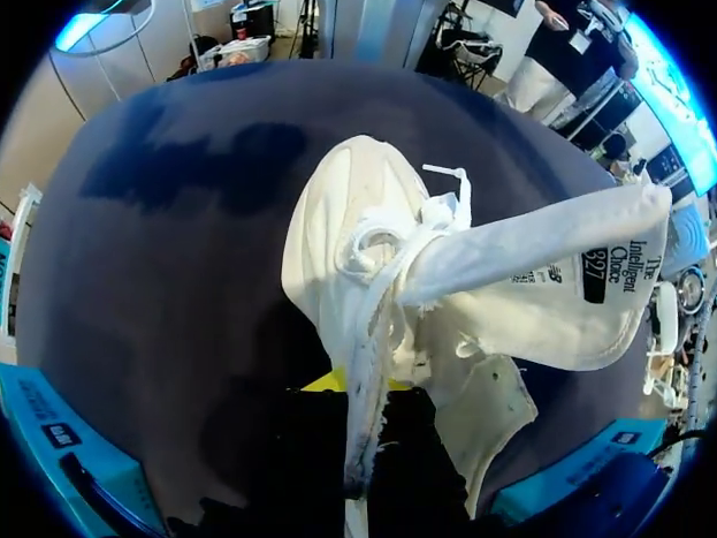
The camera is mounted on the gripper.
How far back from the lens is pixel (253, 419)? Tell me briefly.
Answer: Close to 163 mm.
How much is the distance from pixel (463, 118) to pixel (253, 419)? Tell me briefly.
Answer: It comes to 464 mm.
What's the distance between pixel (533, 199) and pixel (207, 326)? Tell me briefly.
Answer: ~420 mm
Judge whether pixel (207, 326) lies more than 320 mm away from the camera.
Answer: no
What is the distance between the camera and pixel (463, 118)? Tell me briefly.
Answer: It's 303 mm away.
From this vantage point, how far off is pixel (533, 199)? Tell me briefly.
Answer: I'd estimate 272 mm.
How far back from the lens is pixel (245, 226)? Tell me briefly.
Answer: The depth is 211 mm.
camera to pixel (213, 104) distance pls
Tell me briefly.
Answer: 261 mm.
